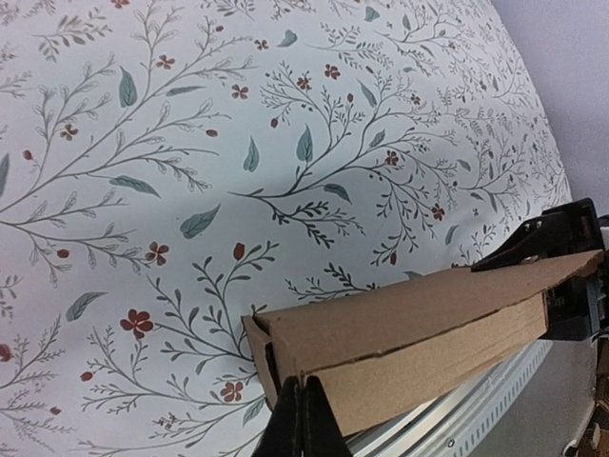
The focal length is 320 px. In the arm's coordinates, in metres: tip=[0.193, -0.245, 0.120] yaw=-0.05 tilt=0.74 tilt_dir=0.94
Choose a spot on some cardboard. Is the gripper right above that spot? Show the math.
Cardboard: pixel (377, 378)
Going straight down, the gripper lands at: (219, 331)
Offset right in the picture ≈ 0.046 m
Offset up in the picture ≈ -0.009 m
Picture right, in the arm's axes = (cos(yaw), sin(yaw)) = (cos(-0.05), sin(-0.05)) = (0.999, -0.050)
Picture up, in the arm's axes = (-sin(yaw), cos(yaw)) = (0.050, 0.999)
Move = offset right × picture right + offset up × picture up = 0.046 × (0.999, -0.050) + (-0.009) × (0.050, 0.999) = (0.046, -0.011) m
New position = tip + move = (0.193, -0.245) + (0.046, -0.011) = (0.239, -0.256) m
Length of the move = √(0.046² + (-0.011)²) = 0.047 m
Lined up (within 0.02 m)? 0.047 ≥ 0.02, so no
